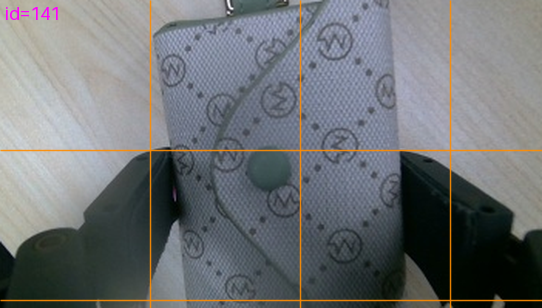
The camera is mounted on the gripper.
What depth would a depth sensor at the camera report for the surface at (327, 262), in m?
0.084 m.
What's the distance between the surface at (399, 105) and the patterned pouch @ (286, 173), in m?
0.046 m.
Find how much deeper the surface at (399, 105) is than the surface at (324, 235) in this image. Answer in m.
0.021 m.
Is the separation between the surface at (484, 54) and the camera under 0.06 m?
Nope.
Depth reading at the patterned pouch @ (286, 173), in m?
0.081 m.
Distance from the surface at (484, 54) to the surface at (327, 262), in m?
0.075 m.
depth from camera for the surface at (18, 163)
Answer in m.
0.117 m.
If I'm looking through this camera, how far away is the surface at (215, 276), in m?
0.094 m.
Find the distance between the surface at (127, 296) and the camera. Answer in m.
0.066 m.
